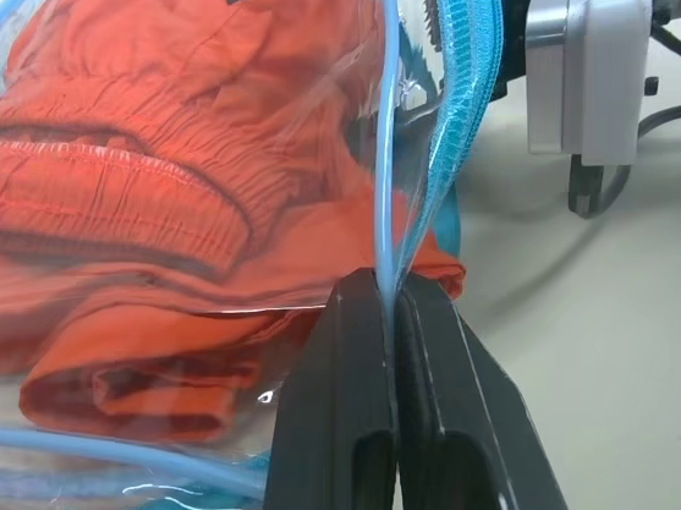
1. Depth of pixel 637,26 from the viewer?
~0.120 metres.
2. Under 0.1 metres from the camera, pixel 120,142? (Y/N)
N.
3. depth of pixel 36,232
~0.148 metres.
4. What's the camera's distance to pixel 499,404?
~0.061 metres.
